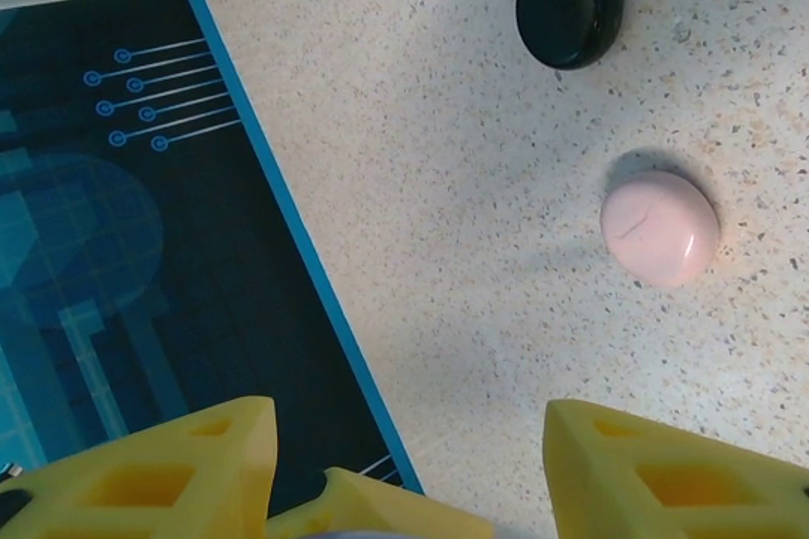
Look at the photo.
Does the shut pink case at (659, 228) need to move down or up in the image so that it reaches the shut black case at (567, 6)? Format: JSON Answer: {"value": "up"}
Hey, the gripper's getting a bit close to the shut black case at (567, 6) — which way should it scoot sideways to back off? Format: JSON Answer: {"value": "left"}
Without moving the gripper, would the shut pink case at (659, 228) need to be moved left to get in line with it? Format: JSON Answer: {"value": true}
